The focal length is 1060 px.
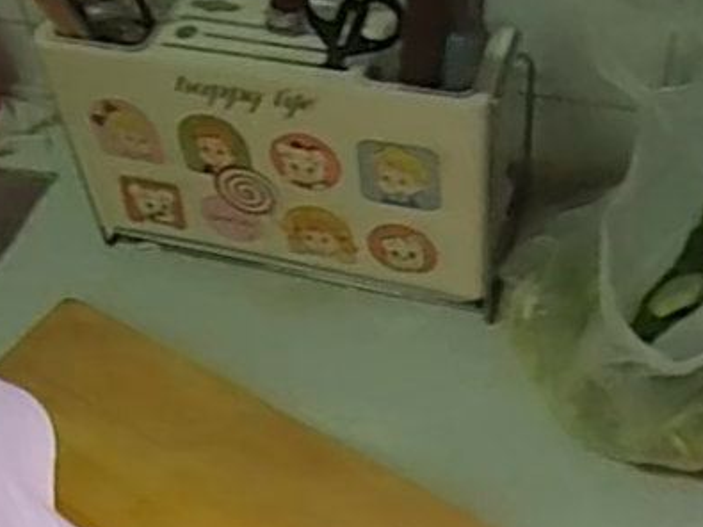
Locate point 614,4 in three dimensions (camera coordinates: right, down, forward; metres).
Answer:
(0.182, -0.179, 0.737)

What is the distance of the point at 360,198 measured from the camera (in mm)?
802

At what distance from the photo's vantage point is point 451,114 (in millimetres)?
719

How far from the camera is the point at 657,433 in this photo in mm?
738

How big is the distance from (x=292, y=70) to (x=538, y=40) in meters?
0.23

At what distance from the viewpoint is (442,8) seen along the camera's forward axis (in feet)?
2.15

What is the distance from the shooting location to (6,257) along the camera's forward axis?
39.97 inches

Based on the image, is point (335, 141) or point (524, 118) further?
point (524, 118)

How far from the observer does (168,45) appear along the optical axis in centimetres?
78.1

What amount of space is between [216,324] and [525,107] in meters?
0.34

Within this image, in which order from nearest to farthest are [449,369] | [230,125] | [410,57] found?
[410,57] < [230,125] < [449,369]

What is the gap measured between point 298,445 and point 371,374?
0.15 meters

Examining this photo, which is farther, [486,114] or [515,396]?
[515,396]

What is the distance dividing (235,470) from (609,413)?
0.27 meters

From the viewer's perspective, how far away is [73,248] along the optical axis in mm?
995

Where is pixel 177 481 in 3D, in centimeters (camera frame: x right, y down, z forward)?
(-12.7, 15.9, 77.6)

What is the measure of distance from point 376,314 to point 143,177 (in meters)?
0.23

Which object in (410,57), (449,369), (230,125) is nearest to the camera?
(410,57)

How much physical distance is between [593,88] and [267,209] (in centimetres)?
28.2

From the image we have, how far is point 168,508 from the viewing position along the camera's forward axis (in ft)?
2.50

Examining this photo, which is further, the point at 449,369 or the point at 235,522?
the point at 449,369

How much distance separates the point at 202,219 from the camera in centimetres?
88.5

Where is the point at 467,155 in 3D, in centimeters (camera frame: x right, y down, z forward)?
(8.1, -7.5, 74.4)
